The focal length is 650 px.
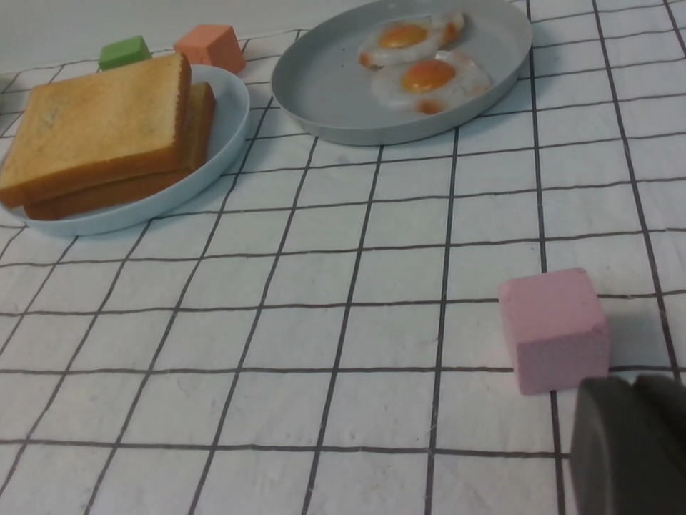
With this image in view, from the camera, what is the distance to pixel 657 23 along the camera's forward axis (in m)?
0.449

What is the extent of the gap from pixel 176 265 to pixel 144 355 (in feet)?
0.214

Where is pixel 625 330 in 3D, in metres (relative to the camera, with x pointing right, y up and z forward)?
(0.123, -0.032, 0.278)

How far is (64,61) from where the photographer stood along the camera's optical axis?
0.650 m

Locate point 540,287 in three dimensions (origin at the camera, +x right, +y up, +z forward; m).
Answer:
(0.080, -0.012, 0.261)

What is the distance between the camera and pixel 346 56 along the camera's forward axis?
0.513m

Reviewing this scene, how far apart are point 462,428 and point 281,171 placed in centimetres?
22.7

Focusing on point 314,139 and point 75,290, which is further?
point 314,139

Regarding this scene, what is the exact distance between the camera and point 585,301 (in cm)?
25.0

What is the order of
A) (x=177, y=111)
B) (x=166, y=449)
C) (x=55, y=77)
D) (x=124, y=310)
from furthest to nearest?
(x=55, y=77) > (x=177, y=111) > (x=124, y=310) > (x=166, y=449)

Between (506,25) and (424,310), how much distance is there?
0.885 ft

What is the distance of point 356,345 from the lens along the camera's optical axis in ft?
1.010

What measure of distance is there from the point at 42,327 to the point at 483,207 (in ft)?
0.838

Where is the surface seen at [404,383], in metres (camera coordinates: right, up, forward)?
(0.027, -0.056, 0.286)

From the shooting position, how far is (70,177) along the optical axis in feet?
1.356

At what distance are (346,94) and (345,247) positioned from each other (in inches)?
6.30

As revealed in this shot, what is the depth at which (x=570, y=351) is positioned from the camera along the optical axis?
24.7 centimetres

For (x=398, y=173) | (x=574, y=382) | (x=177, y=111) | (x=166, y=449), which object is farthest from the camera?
(x=177, y=111)

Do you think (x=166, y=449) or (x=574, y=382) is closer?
(x=574, y=382)

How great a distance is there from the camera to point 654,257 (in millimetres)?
303

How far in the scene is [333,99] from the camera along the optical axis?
0.472 metres

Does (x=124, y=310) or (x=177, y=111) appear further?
(x=177, y=111)

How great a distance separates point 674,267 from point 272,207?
0.226 meters
